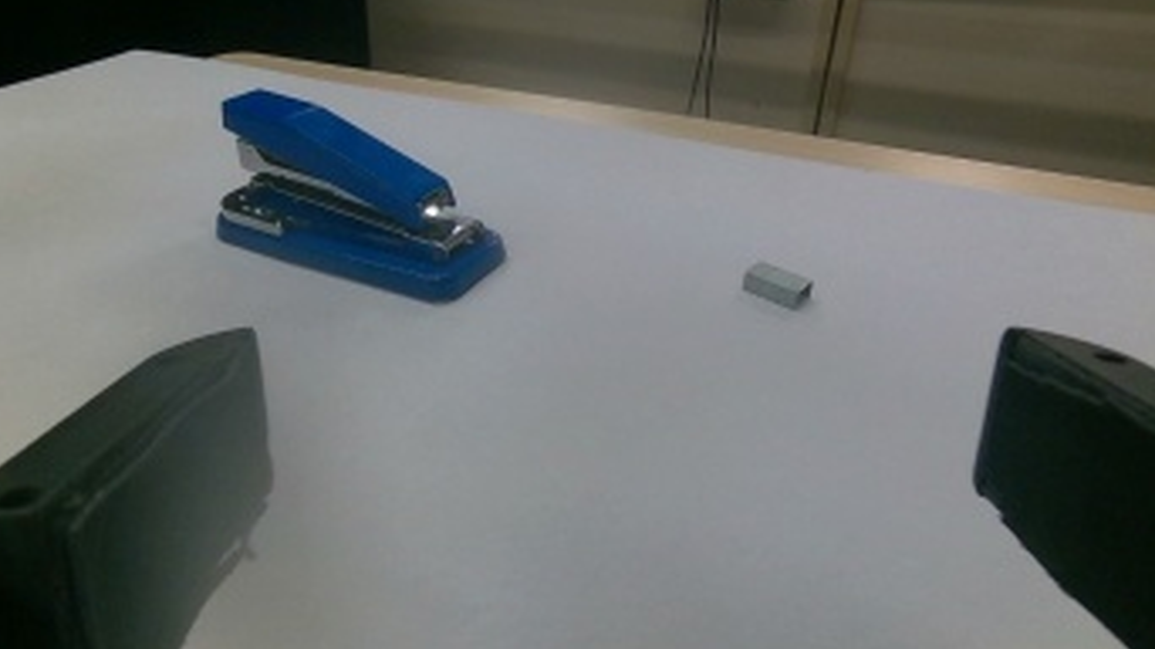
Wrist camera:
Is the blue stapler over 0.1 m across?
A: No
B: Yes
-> A
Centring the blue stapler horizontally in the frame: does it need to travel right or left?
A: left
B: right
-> B
